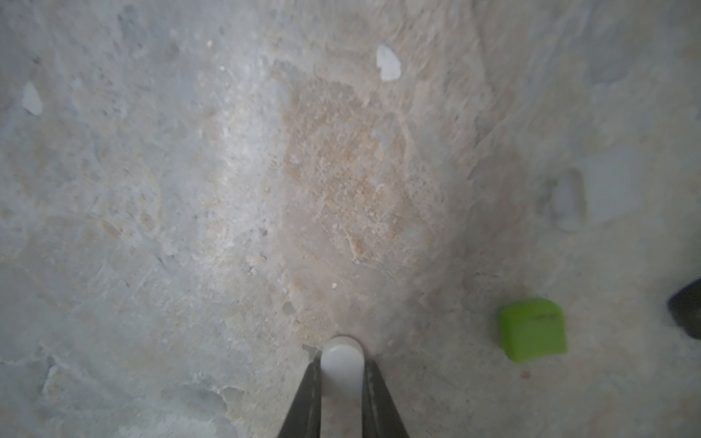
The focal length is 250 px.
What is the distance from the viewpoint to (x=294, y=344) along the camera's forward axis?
3.79 inches

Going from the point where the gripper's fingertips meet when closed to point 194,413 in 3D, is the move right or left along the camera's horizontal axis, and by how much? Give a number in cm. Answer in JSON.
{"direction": "left", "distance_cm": 6.2}

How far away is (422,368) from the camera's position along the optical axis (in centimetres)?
9.9

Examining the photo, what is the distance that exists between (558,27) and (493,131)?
0.03 m

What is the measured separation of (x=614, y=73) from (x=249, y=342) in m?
0.15

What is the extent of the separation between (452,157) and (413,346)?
0.07 m

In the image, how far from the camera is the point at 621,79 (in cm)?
7.6

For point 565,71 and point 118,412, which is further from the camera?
point 118,412

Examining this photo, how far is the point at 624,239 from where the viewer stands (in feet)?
0.28

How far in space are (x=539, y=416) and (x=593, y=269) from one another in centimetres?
6.2

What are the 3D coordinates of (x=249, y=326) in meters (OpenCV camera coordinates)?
(-0.035, 0.034, 0.095)

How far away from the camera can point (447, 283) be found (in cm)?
9.1

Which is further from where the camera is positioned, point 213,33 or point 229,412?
point 229,412

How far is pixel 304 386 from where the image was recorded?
0.08 m

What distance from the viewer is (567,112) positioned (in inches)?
3.09

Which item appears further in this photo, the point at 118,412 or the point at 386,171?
the point at 118,412

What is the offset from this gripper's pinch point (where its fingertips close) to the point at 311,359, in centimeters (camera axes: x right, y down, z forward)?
(-1.2, -0.3, 0.3)

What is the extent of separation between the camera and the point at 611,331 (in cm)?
9.4

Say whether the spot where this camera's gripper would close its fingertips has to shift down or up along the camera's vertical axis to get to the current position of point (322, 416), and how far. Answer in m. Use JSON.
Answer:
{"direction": "down", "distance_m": 0.021}

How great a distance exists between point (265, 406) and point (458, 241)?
99mm

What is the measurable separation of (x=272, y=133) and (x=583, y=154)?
10.3 cm

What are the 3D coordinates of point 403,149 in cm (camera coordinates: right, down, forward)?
(2.1, -2.5, 8.1)

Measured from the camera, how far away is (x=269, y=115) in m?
0.08

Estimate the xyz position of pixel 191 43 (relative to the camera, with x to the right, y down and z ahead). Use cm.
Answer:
(-4.5, -5.4, 7.5)

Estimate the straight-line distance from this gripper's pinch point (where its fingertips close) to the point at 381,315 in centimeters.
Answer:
2.6
